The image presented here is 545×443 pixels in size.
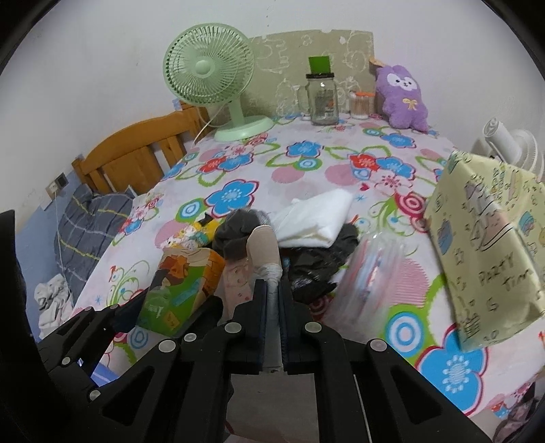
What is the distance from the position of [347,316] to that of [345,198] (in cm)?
10.0

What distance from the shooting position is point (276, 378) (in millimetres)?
132

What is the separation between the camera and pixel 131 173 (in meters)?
0.804

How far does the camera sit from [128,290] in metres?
0.218

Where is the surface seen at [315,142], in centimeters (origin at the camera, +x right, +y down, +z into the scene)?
(9.3, -18.8, 40.0)

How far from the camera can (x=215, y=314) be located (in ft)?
0.409

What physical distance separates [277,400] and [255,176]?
0.315 meters

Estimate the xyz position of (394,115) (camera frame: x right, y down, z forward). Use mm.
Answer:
(318, -305, 407)

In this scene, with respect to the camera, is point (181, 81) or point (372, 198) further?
point (181, 81)

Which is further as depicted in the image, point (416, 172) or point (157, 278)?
point (416, 172)

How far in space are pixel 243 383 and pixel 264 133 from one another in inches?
20.55

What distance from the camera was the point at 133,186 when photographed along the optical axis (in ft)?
2.815

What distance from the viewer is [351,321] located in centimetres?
13.9

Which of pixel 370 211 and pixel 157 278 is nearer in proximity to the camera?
pixel 157 278

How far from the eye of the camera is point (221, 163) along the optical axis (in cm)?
41.1

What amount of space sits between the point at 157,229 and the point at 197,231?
0.109 metres

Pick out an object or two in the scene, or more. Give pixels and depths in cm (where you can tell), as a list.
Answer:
- clear plastic pouch (368, 276)
- black bag (324, 262): 14.6 cm
- white folded cloth (317, 222): 15.3 cm
- yellow party bag (487, 245)

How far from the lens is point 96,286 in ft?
0.762
